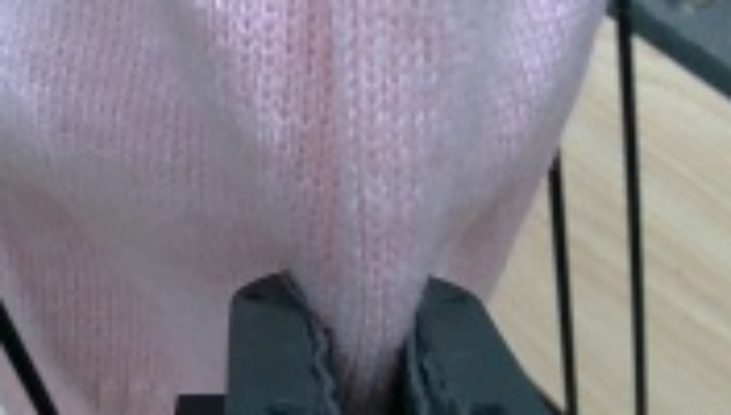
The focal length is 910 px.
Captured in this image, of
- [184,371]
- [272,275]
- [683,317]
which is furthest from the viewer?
[683,317]

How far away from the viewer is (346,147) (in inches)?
3.35

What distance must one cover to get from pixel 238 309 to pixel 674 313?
285mm

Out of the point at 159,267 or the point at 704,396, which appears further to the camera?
the point at 704,396

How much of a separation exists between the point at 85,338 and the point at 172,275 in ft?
0.11

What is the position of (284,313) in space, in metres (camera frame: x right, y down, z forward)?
(-0.009, 0.011, 0.095)

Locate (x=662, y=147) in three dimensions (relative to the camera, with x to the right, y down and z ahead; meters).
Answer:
(0.125, -0.024, 0.404)

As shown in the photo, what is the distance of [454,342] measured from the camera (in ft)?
0.30

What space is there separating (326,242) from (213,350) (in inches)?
1.70

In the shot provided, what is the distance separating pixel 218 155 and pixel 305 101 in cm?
1.4

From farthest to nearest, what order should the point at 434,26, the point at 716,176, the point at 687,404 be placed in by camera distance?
the point at 716,176 > the point at 687,404 > the point at 434,26

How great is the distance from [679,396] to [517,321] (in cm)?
6.1

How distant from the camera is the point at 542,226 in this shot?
0.37 meters

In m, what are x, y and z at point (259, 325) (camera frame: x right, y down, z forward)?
(-0.011, 0.012, 0.092)

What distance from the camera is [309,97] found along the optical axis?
8.5 centimetres

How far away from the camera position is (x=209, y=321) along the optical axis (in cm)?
12.2

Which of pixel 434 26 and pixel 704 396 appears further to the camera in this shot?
pixel 704 396

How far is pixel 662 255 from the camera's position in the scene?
365 mm

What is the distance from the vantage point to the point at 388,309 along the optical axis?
0.306 feet

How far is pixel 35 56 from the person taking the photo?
0.10m

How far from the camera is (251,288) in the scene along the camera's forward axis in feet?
0.33

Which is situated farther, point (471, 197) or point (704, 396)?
point (704, 396)

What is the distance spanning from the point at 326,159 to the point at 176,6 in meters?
0.02
